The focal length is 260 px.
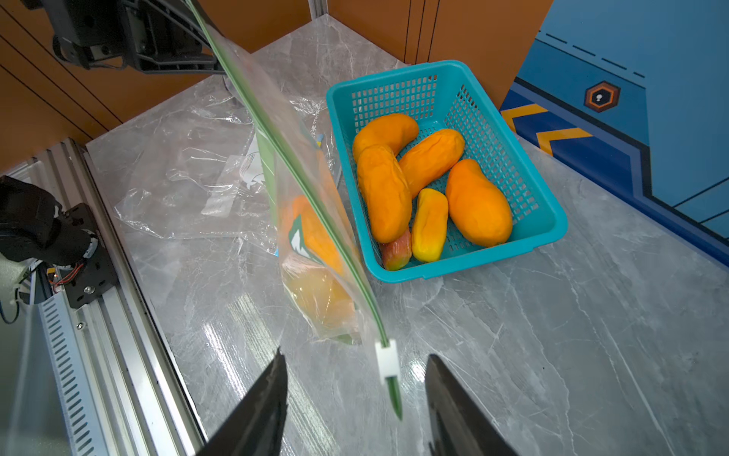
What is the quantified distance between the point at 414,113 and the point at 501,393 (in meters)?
0.465

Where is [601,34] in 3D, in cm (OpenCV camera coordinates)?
(35.4, -25.2, 36.7)

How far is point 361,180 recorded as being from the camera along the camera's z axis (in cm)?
38.5

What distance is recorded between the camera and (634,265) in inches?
15.69

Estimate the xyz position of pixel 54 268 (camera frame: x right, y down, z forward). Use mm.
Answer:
(-523, 74, 442)

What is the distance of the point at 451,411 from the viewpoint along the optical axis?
70 millimetres

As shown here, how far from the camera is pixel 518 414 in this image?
326mm

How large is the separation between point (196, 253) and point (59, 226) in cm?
20.2

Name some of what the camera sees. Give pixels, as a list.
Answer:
- white slider (386, 362)

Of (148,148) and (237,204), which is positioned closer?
(237,204)

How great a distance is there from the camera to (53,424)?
1.150 ft

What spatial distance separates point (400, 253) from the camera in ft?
1.232

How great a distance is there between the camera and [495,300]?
0.386m

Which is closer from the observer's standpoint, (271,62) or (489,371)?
(489,371)

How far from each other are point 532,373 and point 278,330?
1.179 ft

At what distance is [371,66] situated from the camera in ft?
2.110

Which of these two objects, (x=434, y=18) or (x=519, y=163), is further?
(x=434, y=18)

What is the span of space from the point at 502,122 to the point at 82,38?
0.471 metres
